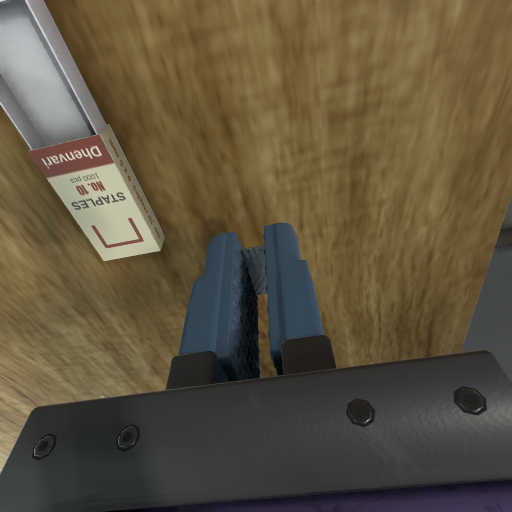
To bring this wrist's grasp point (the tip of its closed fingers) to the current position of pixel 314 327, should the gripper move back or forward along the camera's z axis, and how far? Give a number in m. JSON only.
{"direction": "back", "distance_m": 0.051}

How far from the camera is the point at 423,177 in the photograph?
0.156m

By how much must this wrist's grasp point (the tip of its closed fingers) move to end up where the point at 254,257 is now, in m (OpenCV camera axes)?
(-0.002, -0.003, -0.008)

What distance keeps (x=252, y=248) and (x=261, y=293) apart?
2.4 centimetres

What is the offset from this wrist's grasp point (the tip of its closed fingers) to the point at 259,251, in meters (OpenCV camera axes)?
(0.000, -0.005, -0.010)

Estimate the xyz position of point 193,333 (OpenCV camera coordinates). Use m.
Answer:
(-0.016, 0.020, 0.087)

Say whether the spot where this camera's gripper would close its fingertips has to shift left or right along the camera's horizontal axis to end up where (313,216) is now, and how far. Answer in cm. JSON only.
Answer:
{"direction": "right", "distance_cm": 2.7}

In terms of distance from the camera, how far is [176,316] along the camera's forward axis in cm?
21.9

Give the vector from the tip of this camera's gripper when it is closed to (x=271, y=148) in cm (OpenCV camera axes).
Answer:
(0.5, -5.1, 1.4)

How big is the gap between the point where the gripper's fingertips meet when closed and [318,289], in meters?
0.083

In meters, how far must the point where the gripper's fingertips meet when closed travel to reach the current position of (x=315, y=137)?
0.061

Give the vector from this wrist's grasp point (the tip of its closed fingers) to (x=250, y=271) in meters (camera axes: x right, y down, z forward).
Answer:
(-0.004, 0.002, -0.003)

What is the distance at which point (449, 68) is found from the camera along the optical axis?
126 millimetres

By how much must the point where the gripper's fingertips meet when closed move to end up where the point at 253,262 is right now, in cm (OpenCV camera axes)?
(-0.3, -0.1, -0.6)

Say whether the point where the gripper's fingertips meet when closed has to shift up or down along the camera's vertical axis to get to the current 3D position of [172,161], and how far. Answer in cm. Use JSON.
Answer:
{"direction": "up", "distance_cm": 4.6}

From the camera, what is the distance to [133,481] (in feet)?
0.187

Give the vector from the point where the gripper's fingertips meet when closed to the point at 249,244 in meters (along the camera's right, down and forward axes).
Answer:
(-0.005, -0.010, 0.049)

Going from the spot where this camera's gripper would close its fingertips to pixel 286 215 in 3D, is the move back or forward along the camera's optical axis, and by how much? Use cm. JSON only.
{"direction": "forward", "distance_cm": 3.7}
